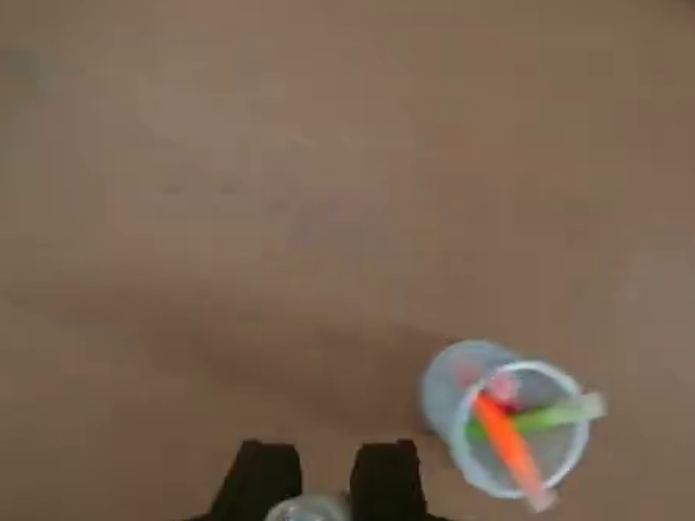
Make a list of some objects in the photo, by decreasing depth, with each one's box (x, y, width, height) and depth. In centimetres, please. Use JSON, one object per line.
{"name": "clear plastic cup", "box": [420, 341, 170, 158], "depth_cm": 41.9}
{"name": "orange marker", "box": [474, 391, 81, 121], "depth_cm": 39.5}
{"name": "green marker", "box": [466, 392, 140, 47], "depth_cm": 37.3}

